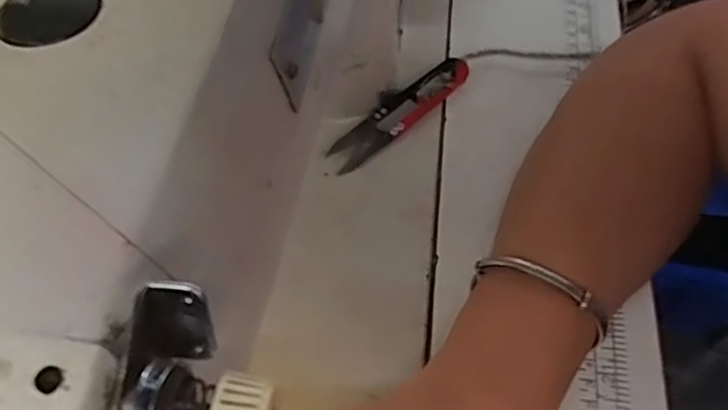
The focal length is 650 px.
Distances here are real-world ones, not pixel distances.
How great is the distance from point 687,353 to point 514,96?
0.834 meters

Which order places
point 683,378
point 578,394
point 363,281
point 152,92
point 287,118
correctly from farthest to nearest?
point 683,378
point 363,281
point 578,394
point 287,118
point 152,92

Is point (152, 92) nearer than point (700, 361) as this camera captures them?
Yes

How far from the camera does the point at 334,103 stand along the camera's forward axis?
39.3 cm

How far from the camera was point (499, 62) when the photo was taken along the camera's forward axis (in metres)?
0.416

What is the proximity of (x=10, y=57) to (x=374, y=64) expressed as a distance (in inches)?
10.11

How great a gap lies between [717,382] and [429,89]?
86.2 centimetres

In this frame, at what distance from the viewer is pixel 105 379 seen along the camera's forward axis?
0.102 m

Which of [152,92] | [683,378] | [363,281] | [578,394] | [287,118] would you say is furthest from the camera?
[683,378]

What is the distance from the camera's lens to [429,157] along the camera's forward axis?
38.0cm

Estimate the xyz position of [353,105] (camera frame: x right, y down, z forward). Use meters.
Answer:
(-0.007, -0.060, 0.395)

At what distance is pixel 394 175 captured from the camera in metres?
0.377

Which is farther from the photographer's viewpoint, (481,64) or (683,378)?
(683,378)

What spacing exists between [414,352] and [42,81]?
233mm

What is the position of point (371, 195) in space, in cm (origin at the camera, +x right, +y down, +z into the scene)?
(0.4, -0.6, 37.0)

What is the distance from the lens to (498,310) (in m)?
0.281

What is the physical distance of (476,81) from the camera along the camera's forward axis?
16.23 inches

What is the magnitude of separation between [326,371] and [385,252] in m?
0.072

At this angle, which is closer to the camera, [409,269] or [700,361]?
[409,269]

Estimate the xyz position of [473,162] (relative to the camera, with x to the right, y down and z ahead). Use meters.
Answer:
(0.064, -0.025, 0.382)

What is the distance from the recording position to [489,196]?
0.378 m

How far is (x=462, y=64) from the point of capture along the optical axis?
1.338 ft

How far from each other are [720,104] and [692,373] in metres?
0.878
